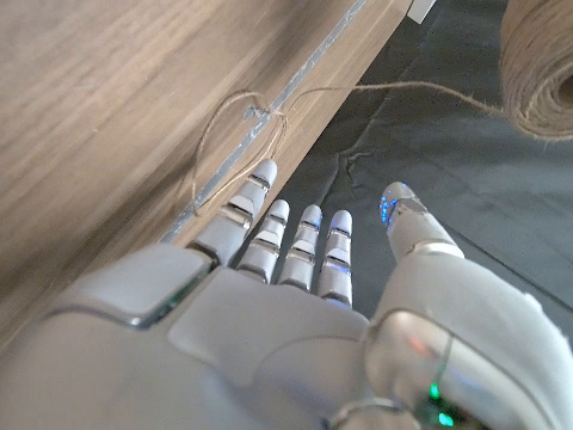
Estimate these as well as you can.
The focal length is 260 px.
1. Depth comparison between the surface at <8, 325> and the surface at <215, 158>: which is farther?
The surface at <215, 158>.
2. Depth comparison between the surface at <355, 104> and the surface at <153, 183>: which is farther?
The surface at <355, 104>.
3. Depth comparison between the surface at <419, 79> and the surface at <197, 20>: which is farther?
The surface at <419, 79>.
4. How far away does the surface at <390, 140> sit from the point where this was shot?
About 57.2 cm.
5. distance the surface at <355, 104> and the surface at <153, 183>
About 54.5 cm.
